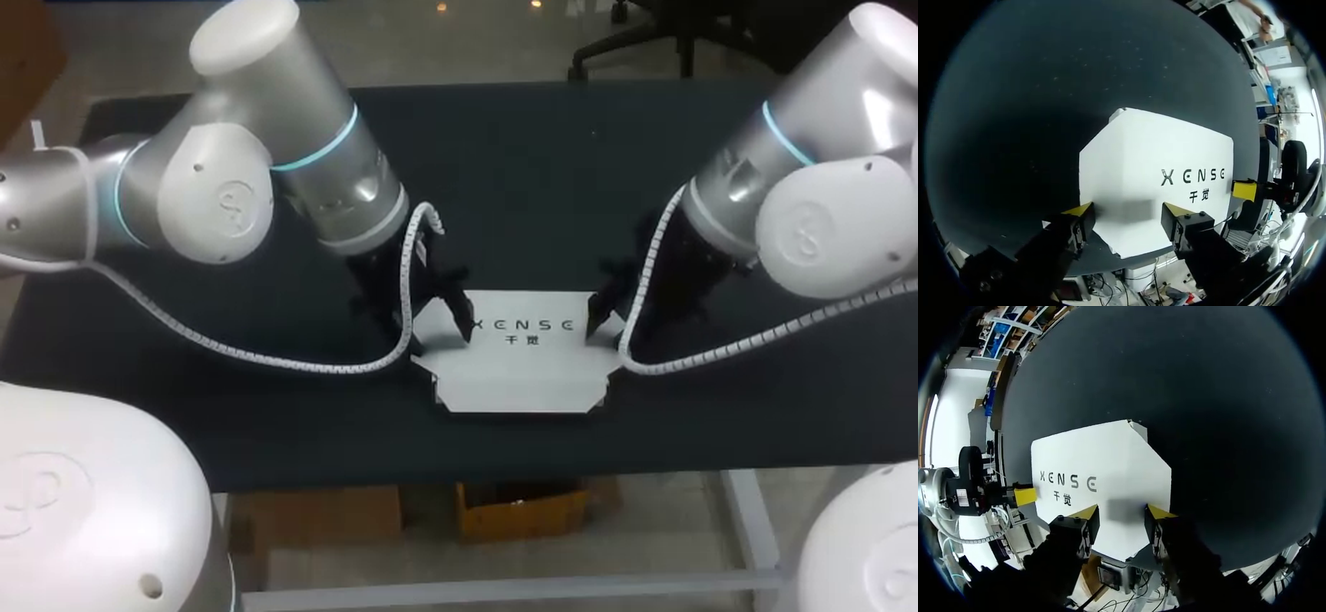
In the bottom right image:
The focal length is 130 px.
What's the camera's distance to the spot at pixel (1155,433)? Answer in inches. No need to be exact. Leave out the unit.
6
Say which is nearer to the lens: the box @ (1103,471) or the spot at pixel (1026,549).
box @ (1103,471)
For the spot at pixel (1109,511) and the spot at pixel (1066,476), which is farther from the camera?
spot at pixel (1066,476)
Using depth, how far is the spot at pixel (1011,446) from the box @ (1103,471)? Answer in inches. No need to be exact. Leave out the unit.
19
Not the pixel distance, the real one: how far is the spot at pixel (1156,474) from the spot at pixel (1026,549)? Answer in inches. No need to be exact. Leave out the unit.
149
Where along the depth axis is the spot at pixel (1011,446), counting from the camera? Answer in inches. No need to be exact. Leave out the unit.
15
